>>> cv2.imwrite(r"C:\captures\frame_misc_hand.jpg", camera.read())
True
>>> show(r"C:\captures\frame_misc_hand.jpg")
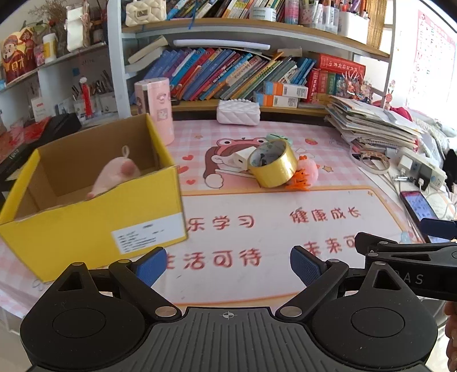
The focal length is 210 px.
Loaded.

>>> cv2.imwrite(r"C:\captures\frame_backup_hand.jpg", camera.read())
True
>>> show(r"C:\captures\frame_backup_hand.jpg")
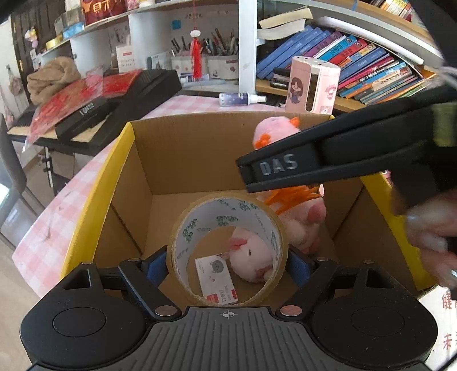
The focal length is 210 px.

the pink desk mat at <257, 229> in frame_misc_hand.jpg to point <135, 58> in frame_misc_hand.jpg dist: 636 mm
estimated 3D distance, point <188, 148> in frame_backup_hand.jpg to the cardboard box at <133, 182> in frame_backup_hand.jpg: 73 mm
